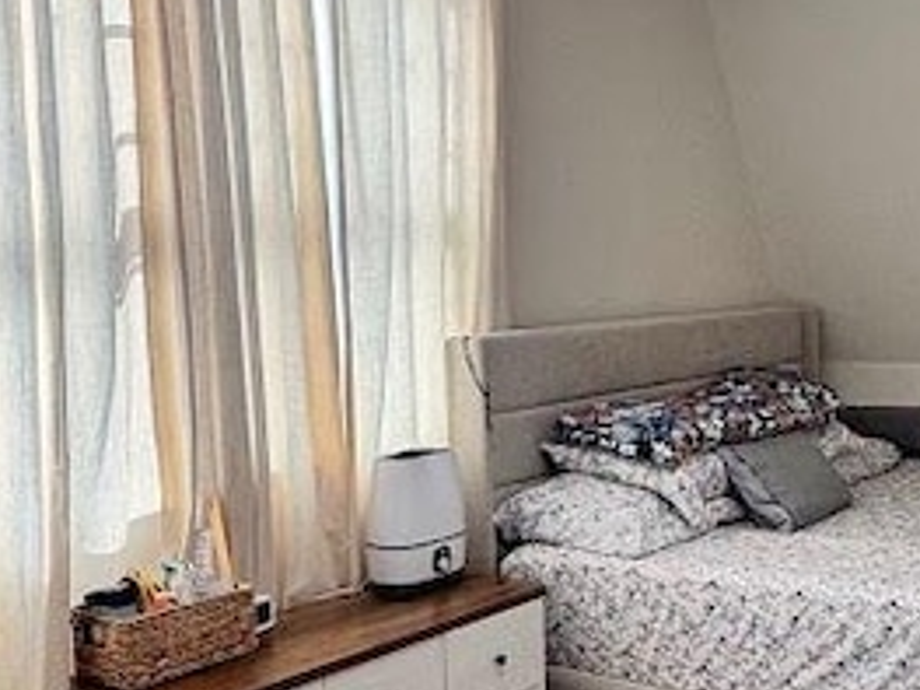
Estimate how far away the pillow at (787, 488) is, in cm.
367.2
